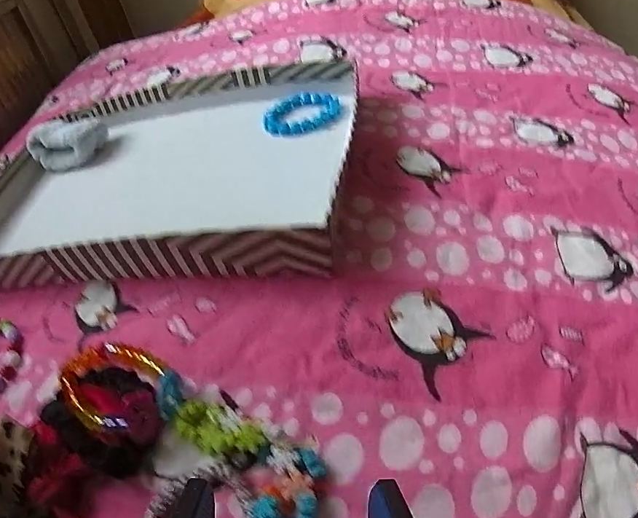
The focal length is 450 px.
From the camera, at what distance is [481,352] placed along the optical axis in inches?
7.80

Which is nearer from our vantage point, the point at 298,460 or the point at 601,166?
the point at 298,460

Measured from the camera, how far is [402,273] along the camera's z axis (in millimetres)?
238

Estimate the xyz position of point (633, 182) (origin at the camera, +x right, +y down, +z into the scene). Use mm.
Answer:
(239, -76, 283)

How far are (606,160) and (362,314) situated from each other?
0.250 meters

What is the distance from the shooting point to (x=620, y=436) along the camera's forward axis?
159 millimetres

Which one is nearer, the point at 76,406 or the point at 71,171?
the point at 76,406

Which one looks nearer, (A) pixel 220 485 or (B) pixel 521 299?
(A) pixel 220 485

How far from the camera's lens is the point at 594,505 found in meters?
0.141

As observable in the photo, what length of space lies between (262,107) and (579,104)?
29.0 cm

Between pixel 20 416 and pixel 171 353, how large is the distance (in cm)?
10.2

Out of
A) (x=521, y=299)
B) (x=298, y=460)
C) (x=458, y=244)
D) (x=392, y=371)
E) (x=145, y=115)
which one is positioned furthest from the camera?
(x=145, y=115)

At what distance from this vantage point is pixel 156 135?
39.6 cm

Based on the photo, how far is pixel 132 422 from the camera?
0.567 ft

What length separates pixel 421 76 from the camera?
40.8cm

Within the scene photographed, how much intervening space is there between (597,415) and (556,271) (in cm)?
8.7

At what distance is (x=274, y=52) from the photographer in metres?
0.477

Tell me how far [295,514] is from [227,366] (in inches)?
3.30

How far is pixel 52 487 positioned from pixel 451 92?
0.417 meters

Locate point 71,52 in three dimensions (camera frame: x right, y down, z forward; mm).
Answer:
(-474, -459, 752)

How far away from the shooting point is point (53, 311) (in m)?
0.259

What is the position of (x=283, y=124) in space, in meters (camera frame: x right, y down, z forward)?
(-0.026, -0.110, 0.352)

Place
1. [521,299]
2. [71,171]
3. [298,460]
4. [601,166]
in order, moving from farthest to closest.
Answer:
[71,171], [601,166], [521,299], [298,460]
